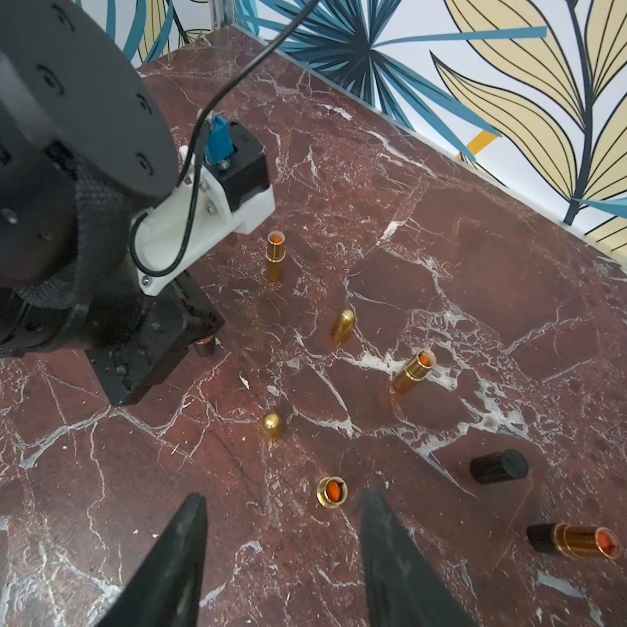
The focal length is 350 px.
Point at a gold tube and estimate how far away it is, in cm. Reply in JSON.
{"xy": [420, 364], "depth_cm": 28.7}
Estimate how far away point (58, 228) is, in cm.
9.5
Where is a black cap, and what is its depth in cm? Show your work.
Location: (500, 466)
Edges: (470, 471), (526, 462)
Size in pixels = sqrt((526 - 470)^2 + (471 - 462)^2) = 57 px
Physical size: about 4.6 cm
Distance from the camera = focal length * physical size / size in pixels = 350 * 4.6 / 57 = 28.2 cm
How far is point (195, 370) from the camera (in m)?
0.34
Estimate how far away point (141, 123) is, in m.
0.11
